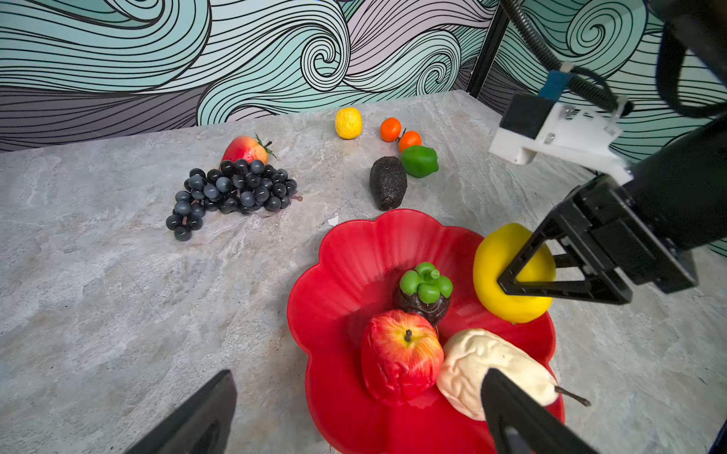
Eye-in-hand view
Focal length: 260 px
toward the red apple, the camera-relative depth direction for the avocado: closer
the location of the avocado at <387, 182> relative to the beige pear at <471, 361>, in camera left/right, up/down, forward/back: 1.9 in left, 6.5 in up and 6.5 in forward
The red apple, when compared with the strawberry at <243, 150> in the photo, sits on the right.
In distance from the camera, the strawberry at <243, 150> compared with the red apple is farther.
